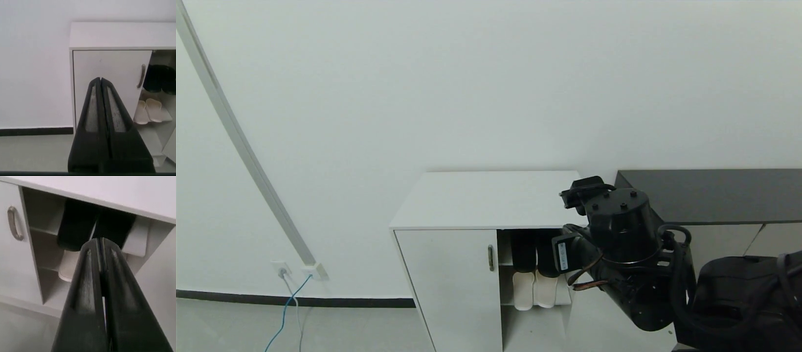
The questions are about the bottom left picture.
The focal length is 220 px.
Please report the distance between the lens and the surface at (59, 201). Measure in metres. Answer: Around 0.586m.
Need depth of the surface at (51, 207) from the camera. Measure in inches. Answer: Around 22.7in.
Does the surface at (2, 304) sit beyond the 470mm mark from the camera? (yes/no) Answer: Yes.
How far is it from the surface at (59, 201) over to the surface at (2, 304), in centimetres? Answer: Around 59.5cm.
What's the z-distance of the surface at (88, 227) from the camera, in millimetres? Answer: Around 560mm.
